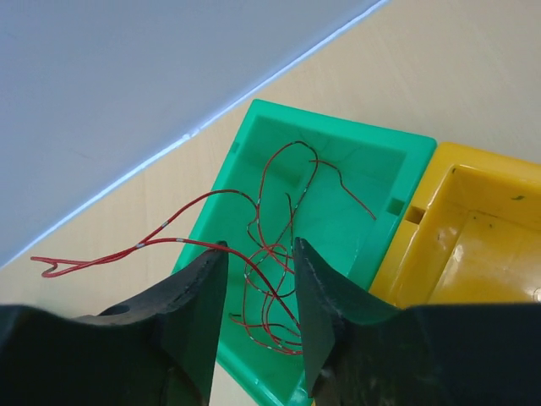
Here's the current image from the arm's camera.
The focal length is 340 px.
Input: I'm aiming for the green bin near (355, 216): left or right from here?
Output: right
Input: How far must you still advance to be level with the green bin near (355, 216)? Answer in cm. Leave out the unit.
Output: 6.5
